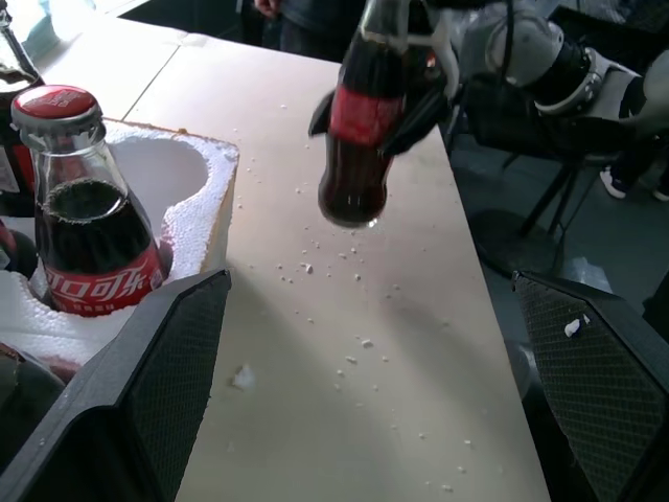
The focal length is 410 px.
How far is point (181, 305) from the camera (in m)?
0.07
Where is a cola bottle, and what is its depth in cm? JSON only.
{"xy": [96, 245], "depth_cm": 17.6}
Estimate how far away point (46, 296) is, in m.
0.20
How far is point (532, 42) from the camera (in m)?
0.33
